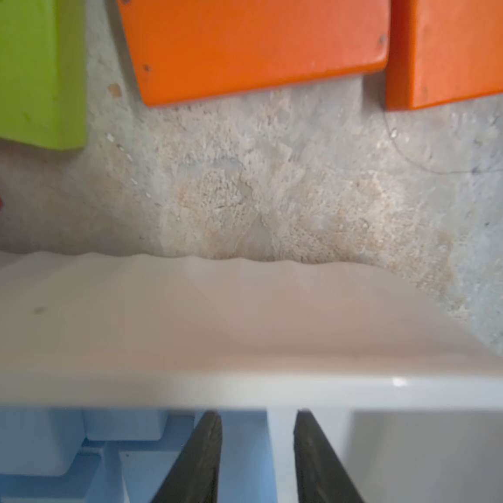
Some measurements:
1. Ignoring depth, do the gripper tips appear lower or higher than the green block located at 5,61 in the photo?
lower
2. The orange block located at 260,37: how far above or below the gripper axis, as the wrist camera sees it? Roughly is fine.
10 cm up
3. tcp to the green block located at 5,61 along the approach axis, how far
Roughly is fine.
approx. 2 cm
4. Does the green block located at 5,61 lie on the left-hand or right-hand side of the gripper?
left
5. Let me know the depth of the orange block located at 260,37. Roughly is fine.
approx. 7 cm
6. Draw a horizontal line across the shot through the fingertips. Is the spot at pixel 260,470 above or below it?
below
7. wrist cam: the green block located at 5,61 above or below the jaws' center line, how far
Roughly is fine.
10 cm up
